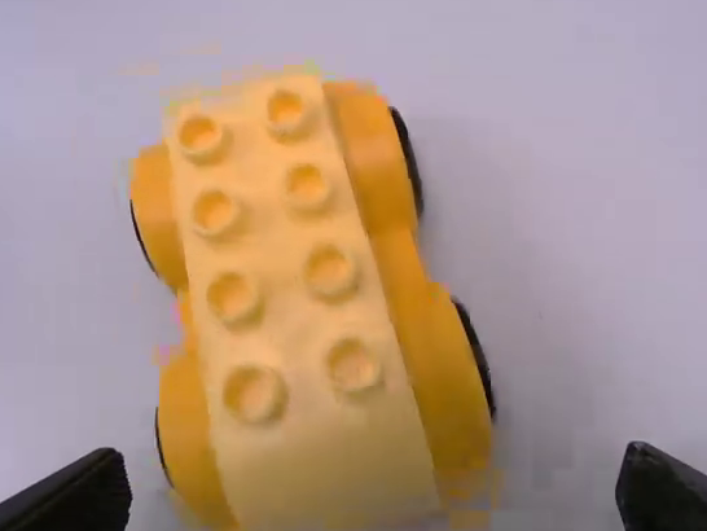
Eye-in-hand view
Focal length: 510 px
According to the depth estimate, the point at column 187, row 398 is 3 in from the camera.
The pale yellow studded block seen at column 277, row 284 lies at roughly 3 in from the camera.
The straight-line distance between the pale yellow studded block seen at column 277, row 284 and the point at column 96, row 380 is 3 in.
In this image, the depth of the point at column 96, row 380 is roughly 5 in.
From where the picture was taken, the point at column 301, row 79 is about 4 in away.
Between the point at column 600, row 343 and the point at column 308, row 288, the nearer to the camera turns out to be the point at column 308, row 288.
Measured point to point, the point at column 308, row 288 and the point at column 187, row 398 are 1 in apart.
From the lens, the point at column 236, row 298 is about 3 in away.
